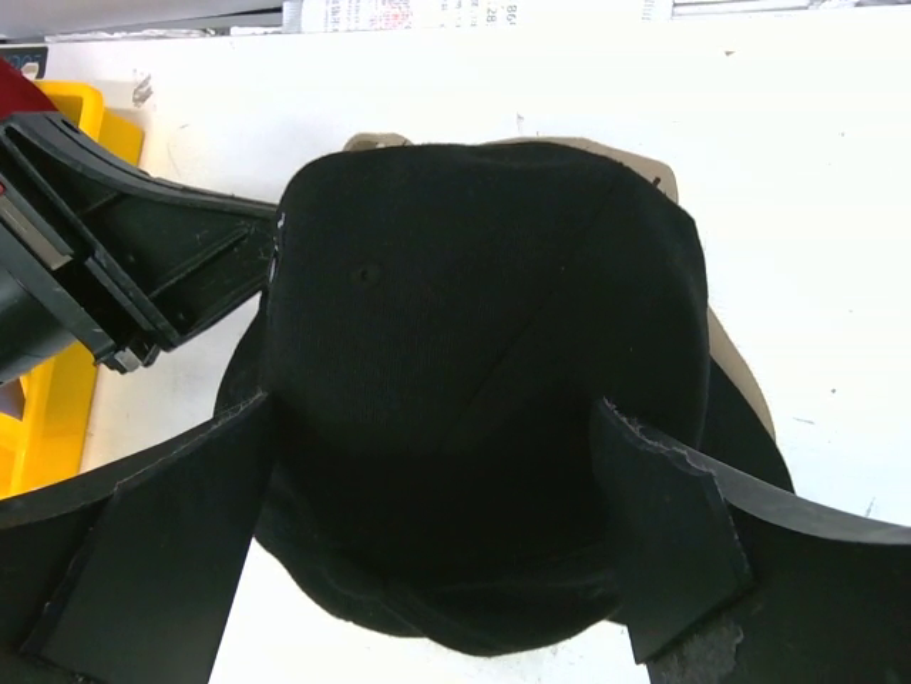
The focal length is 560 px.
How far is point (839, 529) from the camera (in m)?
0.067
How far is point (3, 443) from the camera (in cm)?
57.3
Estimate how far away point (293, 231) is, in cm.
15.6
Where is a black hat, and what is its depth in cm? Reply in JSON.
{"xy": [463, 295], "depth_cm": 14.4}
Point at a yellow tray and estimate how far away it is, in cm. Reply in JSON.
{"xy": [43, 445], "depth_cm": 49.0}
